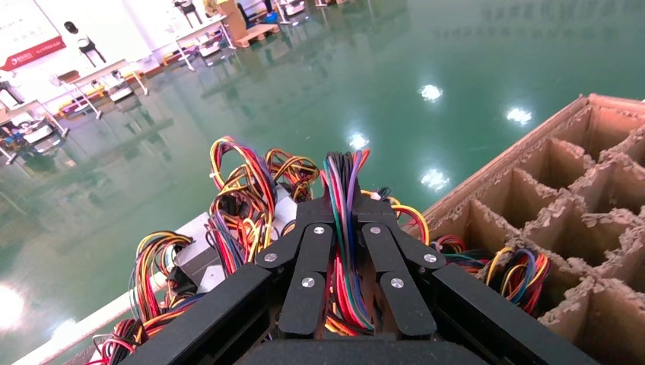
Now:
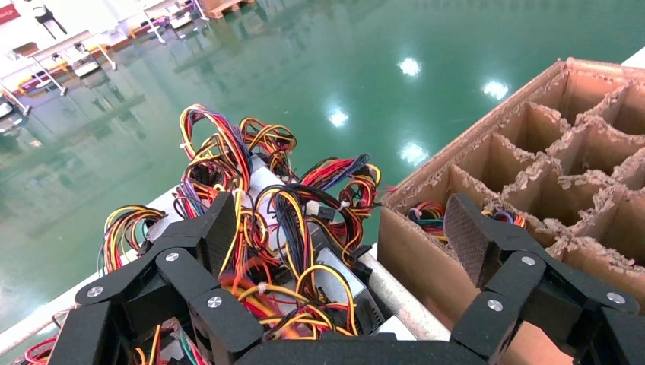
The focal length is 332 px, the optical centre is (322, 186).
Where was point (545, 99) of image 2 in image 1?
[568, 134]
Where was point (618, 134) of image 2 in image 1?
[644, 172]
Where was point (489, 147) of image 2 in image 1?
[510, 182]
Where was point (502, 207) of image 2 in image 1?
[524, 245]
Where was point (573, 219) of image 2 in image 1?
[599, 259]
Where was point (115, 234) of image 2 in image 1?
[146, 258]
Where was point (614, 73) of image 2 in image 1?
[639, 110]
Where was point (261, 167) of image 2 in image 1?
[285, 197]
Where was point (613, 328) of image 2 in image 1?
on the gripper
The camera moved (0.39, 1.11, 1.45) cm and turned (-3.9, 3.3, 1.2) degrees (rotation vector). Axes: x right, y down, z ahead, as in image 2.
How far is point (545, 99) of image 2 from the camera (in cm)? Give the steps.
Same point in image 1: (568, 134)
Lens distortion: small
With the camera's turn undone = (568, 134) rotated by (3.9, -3.3, -1.2) degrees = (541, 108)
Disparity in y = 108 - 99 = 9 px, too small to triangulate
Depth ≈ 48.9 cm
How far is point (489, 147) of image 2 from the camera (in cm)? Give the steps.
Same point in image 1: (510, 182)
Lens distortion: small
With the camera's turn undone = (510, 182) rotated by (3.9, -3.3, -1.2) degrees = (486, 156)
Disparity in y = 156 - 147 = 9 px, too small to triangulate
Depth ≈ 46.9 cm
